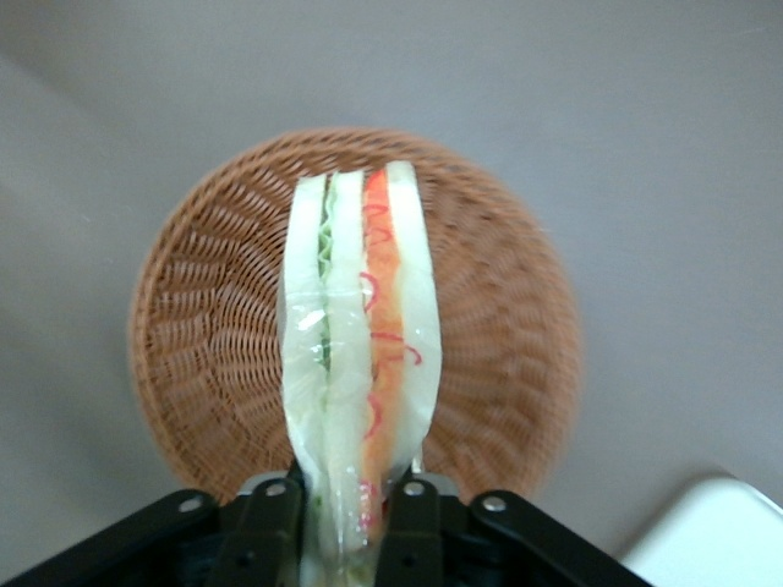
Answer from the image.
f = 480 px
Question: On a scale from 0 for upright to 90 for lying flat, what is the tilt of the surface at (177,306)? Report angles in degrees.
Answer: 29

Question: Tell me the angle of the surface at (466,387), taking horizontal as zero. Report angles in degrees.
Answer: 2

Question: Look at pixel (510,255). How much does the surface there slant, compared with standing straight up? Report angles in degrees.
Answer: 31

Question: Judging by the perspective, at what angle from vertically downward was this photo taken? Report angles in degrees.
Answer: 9

